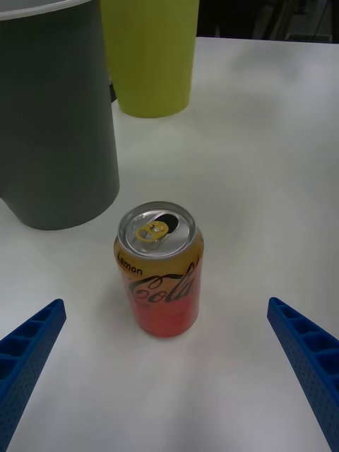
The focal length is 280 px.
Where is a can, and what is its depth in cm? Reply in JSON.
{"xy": [160, 279], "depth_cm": 18.4}
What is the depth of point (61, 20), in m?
0.214
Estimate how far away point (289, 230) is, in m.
0.354
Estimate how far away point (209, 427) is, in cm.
21.9
